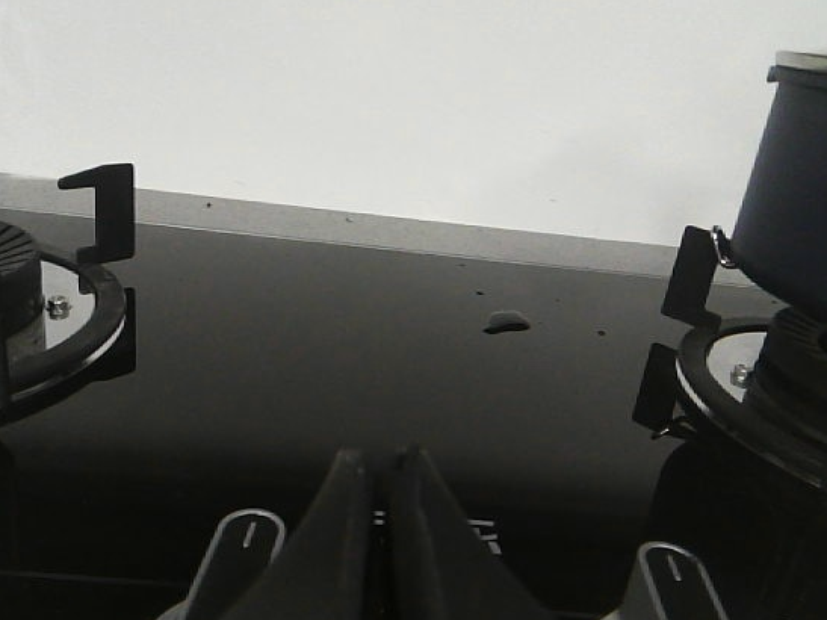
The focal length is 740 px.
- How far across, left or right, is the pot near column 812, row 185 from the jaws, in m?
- 0.161 metres right, more or less.
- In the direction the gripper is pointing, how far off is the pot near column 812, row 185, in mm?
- Roughly 175 millimetres.
